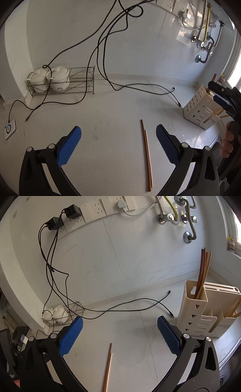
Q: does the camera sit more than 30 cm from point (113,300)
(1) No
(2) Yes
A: 2
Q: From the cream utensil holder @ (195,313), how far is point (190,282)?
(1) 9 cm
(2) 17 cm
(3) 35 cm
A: 1
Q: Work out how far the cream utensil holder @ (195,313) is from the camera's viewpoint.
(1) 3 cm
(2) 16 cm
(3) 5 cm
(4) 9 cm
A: 2
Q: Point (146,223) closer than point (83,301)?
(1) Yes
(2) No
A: 1
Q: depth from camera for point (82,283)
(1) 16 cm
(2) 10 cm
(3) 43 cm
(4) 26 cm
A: 3
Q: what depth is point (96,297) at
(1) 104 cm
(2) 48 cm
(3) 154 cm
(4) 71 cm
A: 2
